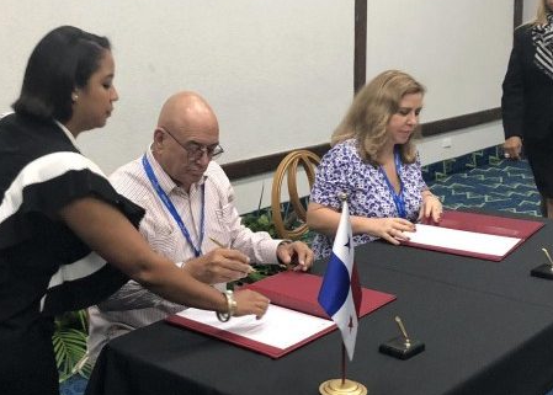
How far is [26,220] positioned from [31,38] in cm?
263

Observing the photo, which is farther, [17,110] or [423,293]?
[423,293]

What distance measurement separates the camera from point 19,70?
3931 mm

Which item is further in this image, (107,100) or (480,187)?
(480,187)

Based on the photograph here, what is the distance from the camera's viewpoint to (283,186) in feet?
17.9

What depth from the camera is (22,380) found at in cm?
171

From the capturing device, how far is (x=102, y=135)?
4.35m

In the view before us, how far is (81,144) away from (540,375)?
10.1 feet

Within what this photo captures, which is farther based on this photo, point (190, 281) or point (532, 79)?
point (532, 79)

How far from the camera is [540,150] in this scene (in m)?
4.37

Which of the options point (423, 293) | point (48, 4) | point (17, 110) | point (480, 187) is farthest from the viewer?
point (480, 187)

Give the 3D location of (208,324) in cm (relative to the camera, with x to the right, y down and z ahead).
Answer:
(-15, 28, 176)

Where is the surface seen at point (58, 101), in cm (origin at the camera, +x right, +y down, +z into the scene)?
(-45, -20, 165)

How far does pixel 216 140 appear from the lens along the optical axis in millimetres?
2168

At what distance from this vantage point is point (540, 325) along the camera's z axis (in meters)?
1.75

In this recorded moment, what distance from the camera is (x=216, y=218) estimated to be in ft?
7.82

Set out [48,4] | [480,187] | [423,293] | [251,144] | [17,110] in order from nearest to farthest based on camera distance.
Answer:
[17,110] < [423,293] < [48,4] < [251,144] < [480,187]

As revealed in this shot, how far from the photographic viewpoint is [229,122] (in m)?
5.07

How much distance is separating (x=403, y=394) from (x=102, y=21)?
334 centimetres

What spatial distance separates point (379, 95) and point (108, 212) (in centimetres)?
136

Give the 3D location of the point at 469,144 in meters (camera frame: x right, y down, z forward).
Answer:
(1.85, -0.51, 7.54)

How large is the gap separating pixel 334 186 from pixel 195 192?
0.60 metres

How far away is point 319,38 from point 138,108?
1677 mm
